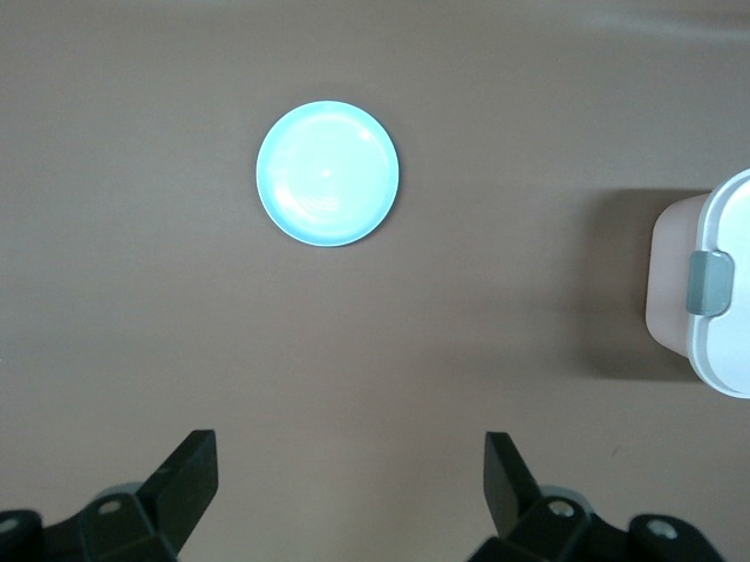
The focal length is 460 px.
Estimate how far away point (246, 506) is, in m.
0.653
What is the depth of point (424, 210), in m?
0.605
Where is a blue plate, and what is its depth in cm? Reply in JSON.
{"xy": [326, 175], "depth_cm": 60.0}
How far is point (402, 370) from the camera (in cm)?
62.6
